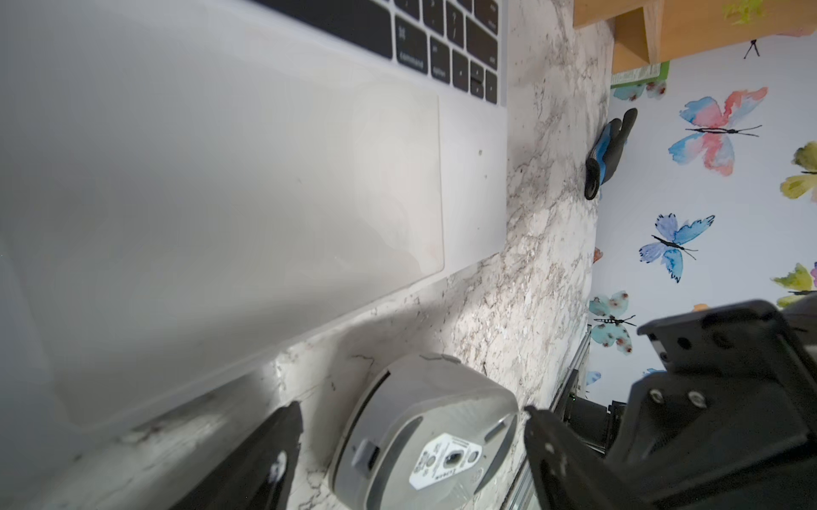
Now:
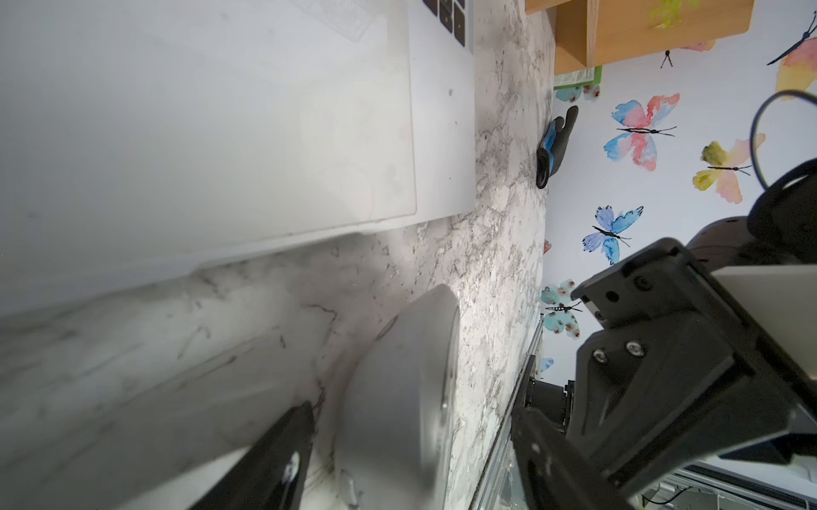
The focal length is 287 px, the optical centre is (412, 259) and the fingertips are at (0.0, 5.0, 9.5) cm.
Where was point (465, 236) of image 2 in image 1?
[496, 269]
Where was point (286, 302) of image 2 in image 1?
[336, 357]
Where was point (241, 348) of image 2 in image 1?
[305, 394]
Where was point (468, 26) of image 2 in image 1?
[501, 83]
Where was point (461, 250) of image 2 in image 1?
[491, 283]
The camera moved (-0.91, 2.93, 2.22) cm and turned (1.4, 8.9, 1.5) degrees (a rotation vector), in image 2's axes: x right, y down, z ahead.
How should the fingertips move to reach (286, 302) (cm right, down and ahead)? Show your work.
In image 1: (336, 357)
Lens distortion: small
With the camera's turn undone = (336, 357) rotated by (-1.4, -8.9, -1.5) degrees = (288, 373)
Disparity in y = 373 − 302 = 71 px
Pixels from centre = 373 − 259 = 114 px
Depth = (focal length × move down − pixels from centre × move ahead) / disparity = (287 × 2.93 − 114 × 2.22) / 71 = (840.91 − 253.08) / 71 = 587.83 / 71 = 8.3 cm
Right of the camera = (x − centre x) × depth / focal length = (286 − 412) × 8.3 / 287 = -3.6 cm
Down from the camera = (y − centre y) × depth / focal length = (302 − 259) × 8.3 / 287 = 1.2 cm
Offset = (right, down, depth) − fingertips = (-3.6, 1.2, 8.3) − (0.0, 5.0, 9.5) = (-3.6, -3.8, -1.2) cm
Between the fingers? no
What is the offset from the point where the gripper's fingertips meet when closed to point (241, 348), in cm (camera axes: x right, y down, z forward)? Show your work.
In image 1: (305, 394)
Lens distortion: small, but non-square pixels can throw off triangulation
Depth ≈ 7.9 cm
Right of the camera = (x − centre x) × depth / focal length = (241 − 412) × 7.9 / 287 = -4.7 cm
Down from the camera = (y − centre y) × depth / focal length = (348 − 259) × 7.9 / 287 = 2.4 cm
Offset = (right, down, depth) − fingertips = (-4.7, 2.4, 7.9) − (0.0, 5.0, 9.5) = (-4.7, -2.6, -1.6) cm
Between the fingers? no
